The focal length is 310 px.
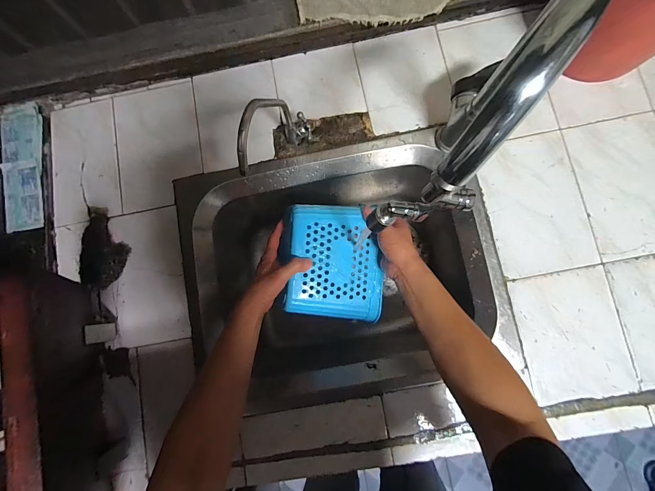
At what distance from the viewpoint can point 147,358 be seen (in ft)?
1.644

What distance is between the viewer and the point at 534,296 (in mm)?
474

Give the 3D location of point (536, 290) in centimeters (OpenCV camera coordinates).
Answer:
(32.1, 6.9, 47.5)

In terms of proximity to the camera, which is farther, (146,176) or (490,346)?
(146,176)

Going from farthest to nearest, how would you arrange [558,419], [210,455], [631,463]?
[631,463]
[558,419]
[210,455]

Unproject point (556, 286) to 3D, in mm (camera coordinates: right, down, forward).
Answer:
(351, 63, 473)

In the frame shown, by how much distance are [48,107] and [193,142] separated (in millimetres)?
270

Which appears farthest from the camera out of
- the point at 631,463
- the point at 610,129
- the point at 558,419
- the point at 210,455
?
the point at 631,463

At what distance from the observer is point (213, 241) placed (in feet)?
1.772

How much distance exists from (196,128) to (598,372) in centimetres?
75.1

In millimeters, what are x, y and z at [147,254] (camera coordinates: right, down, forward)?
(-306, 16, 527)

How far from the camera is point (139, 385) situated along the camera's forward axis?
1.622 ft

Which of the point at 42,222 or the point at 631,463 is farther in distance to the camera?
the point at 631,463

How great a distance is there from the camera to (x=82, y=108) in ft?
1.822

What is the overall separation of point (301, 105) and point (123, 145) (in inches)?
12.70

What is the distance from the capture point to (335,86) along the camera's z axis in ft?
1.801

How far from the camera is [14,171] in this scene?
1.726 ft

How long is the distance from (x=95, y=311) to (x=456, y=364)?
1.802 ft

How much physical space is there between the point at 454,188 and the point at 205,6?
58.2 centimetres

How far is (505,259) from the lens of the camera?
1.590ft

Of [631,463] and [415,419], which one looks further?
[631,463]

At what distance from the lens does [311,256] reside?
0.463 metres

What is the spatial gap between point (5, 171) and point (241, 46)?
453mm
